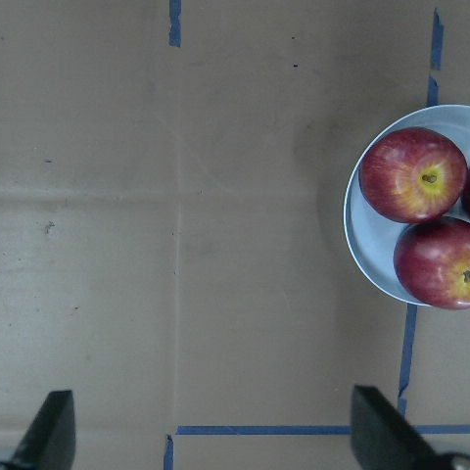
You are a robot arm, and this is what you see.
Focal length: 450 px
1. If the centre marker had to be moved to sit on the plate at (371, 234), should the marker go left or right? Return JSON.
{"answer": "right"}
2. Which half of the photo would a careless crop have to discard to lose the part of the plate at (371, 234), right or left? Return JSON.
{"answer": "right"}
